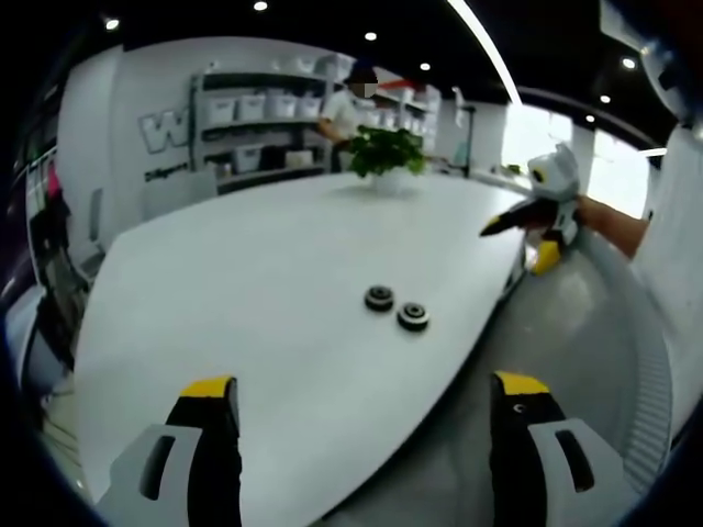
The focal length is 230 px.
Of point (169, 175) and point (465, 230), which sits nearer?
point (465, 230)

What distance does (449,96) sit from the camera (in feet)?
12.822

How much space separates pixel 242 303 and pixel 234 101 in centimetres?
216.0

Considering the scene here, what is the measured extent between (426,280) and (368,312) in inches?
5.36

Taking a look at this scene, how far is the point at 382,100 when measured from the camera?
114.05 inches

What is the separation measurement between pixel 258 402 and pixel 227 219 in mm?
645

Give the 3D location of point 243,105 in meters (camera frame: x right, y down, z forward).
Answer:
(-1.039, -1.465, 1.526)

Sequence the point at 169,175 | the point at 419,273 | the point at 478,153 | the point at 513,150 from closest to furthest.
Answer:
the point at 419,273 < the point at 169,175 < the point at 513,150 < the point at 478,153

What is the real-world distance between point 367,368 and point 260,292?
21.2 centimetres

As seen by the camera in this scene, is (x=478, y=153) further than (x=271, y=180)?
Yes

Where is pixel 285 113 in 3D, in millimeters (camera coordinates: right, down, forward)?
(-737, -1547, 1865)

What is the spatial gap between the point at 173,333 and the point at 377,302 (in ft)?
1.012

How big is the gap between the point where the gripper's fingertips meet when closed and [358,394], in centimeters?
12.1

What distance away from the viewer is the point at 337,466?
0.148 metres

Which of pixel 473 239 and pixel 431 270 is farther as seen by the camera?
pixel 473 239

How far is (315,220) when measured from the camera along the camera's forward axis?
2.124ft

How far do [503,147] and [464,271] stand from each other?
5.151m

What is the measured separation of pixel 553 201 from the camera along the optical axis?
0.797 ft

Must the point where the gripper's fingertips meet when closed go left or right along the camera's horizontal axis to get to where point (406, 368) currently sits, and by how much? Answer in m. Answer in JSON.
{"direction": "right", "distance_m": 0.051}

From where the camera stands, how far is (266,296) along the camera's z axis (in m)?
0.344

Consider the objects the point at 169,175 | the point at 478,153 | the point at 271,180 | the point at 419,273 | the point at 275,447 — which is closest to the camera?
the point at 275,447

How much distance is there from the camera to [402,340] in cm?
28.1

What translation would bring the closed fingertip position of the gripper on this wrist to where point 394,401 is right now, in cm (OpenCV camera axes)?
(3.3, 7.6, 9.3)

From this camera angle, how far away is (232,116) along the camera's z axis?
156.6cm

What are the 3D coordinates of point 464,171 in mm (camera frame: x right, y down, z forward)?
(991, -922, 1919)

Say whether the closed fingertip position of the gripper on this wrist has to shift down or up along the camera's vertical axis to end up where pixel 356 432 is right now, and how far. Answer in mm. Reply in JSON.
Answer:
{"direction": "down", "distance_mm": 92}

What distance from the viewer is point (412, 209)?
2.565 ft
